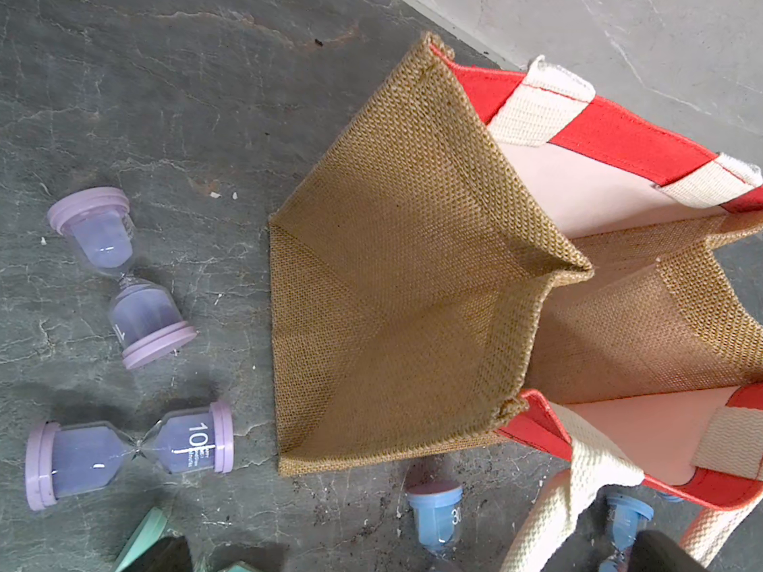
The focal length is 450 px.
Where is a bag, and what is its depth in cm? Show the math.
Pixel: (499, 276)
Opposite edges: (312, 171), (762, 496)
Size in pixels = √((762 − 312)² + (496 − 171)²) = 555 px
Real size ≈ 25.5 cm
Depth = focal length × real size / size in pixels = 450 × 25.5 / 555 = 20.7 cm
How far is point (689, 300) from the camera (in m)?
0.247
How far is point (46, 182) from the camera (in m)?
0.294
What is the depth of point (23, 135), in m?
0.293
